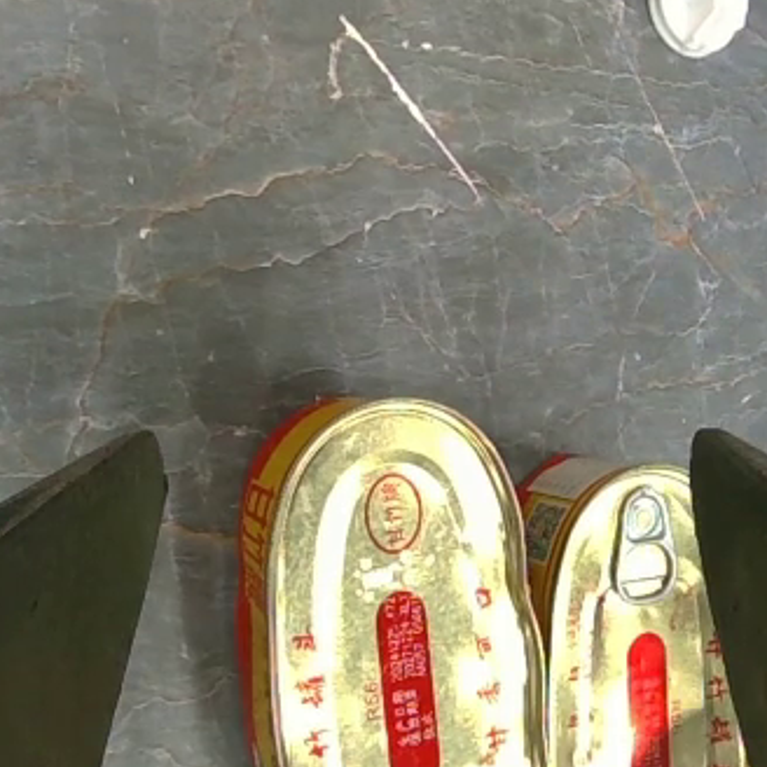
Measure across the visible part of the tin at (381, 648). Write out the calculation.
True span ≈ 7.6 cm
Endpoints: (242, 653), (539, 643)
Apparent span = √((539 − 242)² + (653 − 643)²) = 297 px
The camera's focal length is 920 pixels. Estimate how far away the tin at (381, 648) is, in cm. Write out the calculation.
Distance = focal length × true span ÷ apparent span = 920 × 7.6 ÷ 297 = 23.5 cm
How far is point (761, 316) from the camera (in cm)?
33.2
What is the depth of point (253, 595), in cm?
22.5
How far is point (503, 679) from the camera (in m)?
0.234
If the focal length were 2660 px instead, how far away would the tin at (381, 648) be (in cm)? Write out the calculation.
Distance = focal length × true span ÷ apparent span = 2660 × 7.6 ÷ 297 = 68.1 cm
